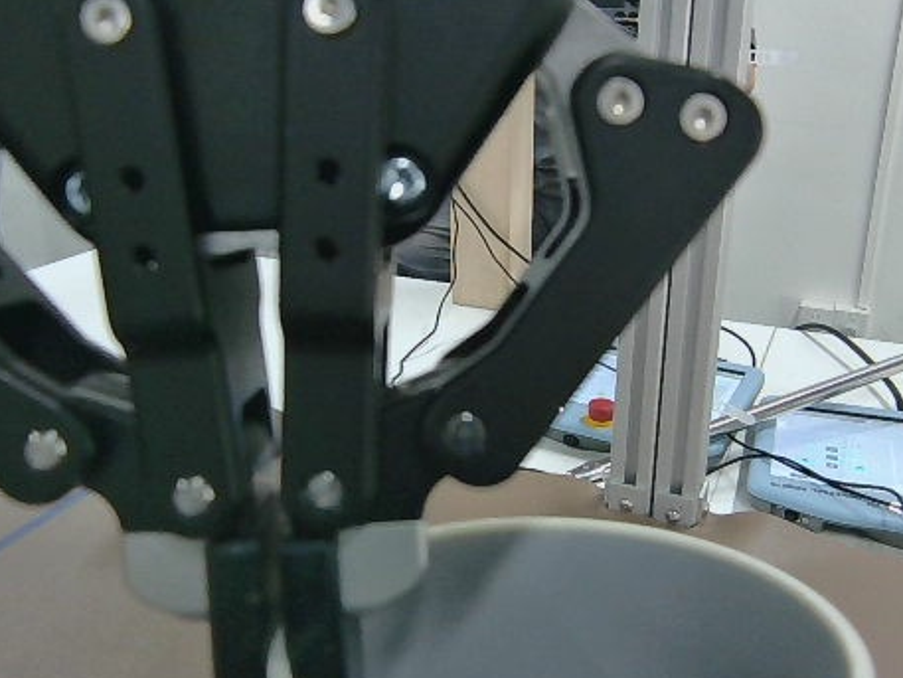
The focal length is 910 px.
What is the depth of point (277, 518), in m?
0.13
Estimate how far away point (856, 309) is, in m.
2.43
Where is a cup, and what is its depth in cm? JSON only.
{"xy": [605, 661], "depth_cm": 17.0}
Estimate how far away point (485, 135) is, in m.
0.12
